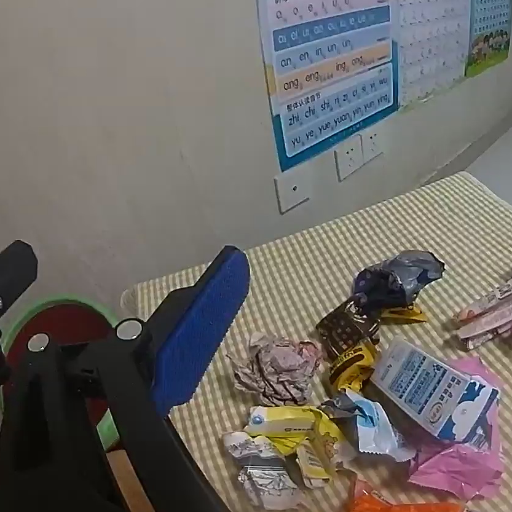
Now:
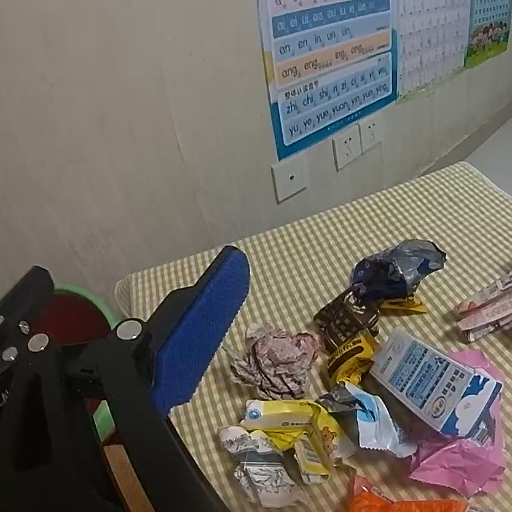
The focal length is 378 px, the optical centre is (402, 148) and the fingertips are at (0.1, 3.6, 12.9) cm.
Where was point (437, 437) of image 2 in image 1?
[436, 442]
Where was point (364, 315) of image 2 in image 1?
[364, 324]
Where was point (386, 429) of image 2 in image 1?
[385, 434]
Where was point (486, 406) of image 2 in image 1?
[483, 412]
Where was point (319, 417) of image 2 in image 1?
[321, 423]
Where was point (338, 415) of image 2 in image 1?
[339, 421]
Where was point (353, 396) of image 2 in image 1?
[353, 402]
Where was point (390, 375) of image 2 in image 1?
[390, 382]
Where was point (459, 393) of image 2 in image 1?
[455, 400]
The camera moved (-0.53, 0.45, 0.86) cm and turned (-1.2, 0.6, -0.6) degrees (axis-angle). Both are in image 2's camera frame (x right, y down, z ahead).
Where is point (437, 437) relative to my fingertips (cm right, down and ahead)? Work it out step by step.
Match in image 1: (436, 442)
Lens distortion: too large to triangulate
Depth by eye ≈ 21.9 cm
Right of the camera ≈ 2.6 cm
Down from the camera ≈ 21.4 cm
Offset = (right, down, depth) - fingertips = (2.6, 21.4, 21.9) - (0.1, 3.6, 12.9) = (2.5, 17.8, 9.0) cm
If I closed now, would that point be between the fingertips? no
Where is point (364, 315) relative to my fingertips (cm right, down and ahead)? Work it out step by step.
Match in image 1: (364, 324)
Lens distortion: too large to triangulate
Depth by eye ≈ 34.4 cm
Right of the camera ≈ -3.7 cm
Down from the camera ≈ 16.4 cm
Offset = (right, down, depth) - fingertips = (-3.7, 16.4, 34.4) - (0.1, 3.6, 12.9) = (-3.8, 12.8, 21.5) cm
If I closed now, would that point be between the fingertips? no
